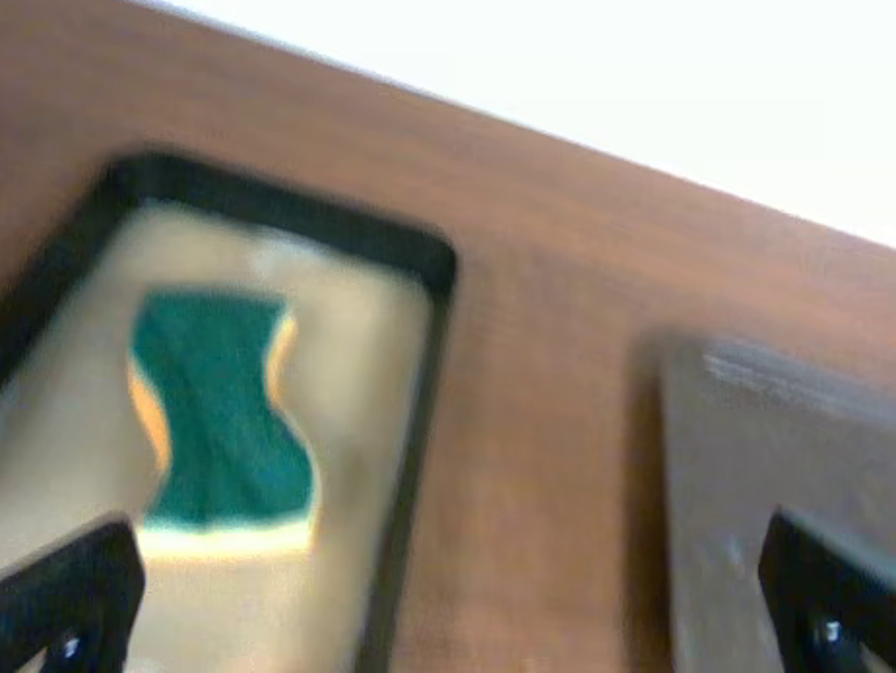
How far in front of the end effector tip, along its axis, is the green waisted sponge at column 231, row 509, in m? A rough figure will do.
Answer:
About 0.11 metres along the axis.
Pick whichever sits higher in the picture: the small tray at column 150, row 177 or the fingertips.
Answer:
In the picture, the small tray at column 150, row 177 appears higher than the fingertips.
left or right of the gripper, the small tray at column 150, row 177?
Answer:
It's left for the small tray at column 150, row 177.
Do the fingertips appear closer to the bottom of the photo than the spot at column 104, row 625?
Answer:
No.
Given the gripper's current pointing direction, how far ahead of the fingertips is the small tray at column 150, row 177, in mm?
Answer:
Roughly 273 millimetres.
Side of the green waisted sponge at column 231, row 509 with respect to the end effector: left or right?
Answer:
Confirmed: left.
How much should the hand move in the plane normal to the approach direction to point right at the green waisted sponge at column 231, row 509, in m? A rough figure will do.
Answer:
It's 0.08 metres to the left and 0.09 metres down.
